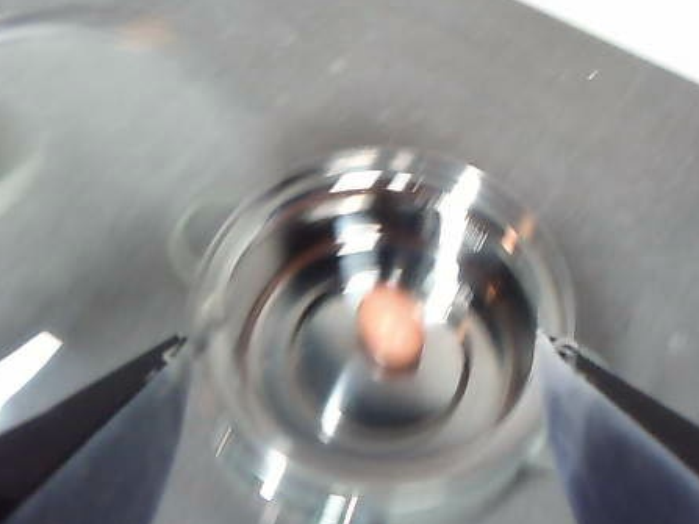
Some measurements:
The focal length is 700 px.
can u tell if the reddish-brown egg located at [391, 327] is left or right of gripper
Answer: right
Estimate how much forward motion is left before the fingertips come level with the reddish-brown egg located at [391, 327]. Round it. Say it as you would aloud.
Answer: thirty-two centimetres
